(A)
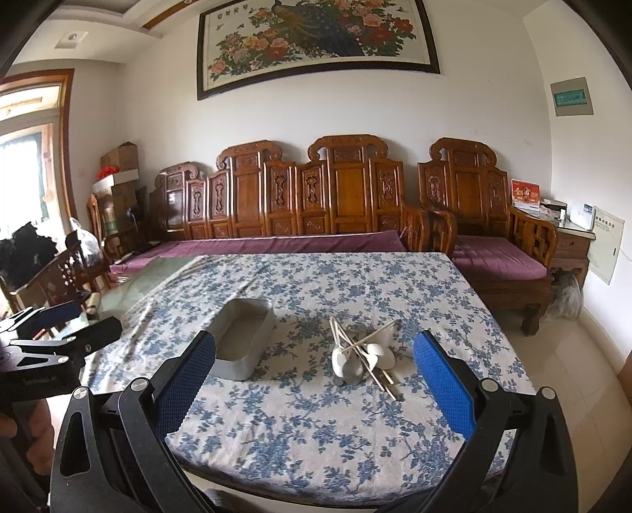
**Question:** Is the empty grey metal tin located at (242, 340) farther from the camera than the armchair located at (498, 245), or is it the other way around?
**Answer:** armchair

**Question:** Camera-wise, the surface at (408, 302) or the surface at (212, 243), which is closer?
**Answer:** surface at (408, 302)

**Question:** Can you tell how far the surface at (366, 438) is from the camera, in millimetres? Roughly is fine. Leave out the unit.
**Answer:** 283

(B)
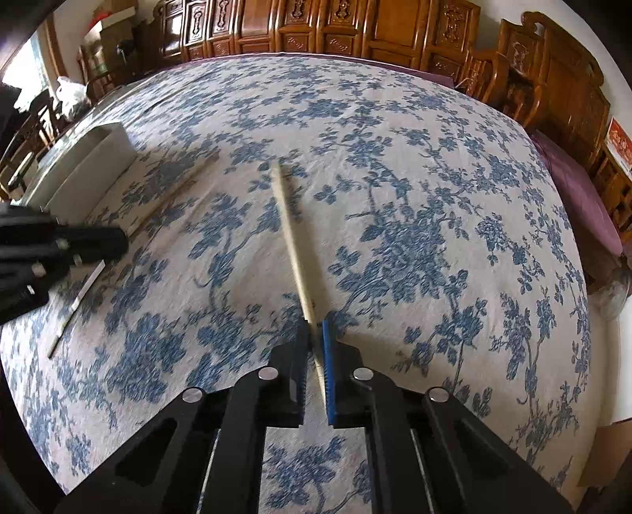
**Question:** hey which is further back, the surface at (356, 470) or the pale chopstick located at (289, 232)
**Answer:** pale chopstick located at (289, 232)

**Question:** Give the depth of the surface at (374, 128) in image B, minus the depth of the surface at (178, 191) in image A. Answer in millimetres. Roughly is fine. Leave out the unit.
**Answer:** -1499

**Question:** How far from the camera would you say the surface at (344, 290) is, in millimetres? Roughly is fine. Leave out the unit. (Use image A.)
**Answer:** 674

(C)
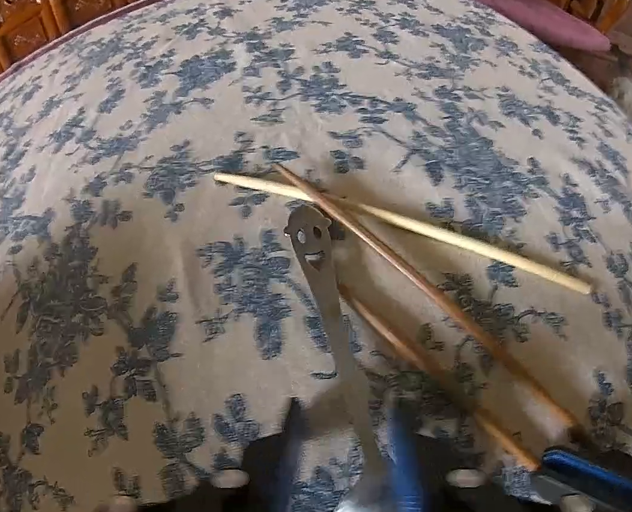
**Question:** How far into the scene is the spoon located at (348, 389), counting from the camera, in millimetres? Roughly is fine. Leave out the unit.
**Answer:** 127

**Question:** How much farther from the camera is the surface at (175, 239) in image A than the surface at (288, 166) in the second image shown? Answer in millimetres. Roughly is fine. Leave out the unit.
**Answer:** 1611

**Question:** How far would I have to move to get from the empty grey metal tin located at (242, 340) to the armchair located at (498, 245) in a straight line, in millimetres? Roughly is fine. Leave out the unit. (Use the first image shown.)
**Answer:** 1411

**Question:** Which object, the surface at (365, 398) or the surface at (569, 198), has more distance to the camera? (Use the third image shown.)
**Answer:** surface at (569, 198)

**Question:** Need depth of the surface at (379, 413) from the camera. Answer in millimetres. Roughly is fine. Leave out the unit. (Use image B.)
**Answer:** 60

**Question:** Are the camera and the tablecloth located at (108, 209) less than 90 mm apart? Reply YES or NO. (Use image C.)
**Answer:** NO

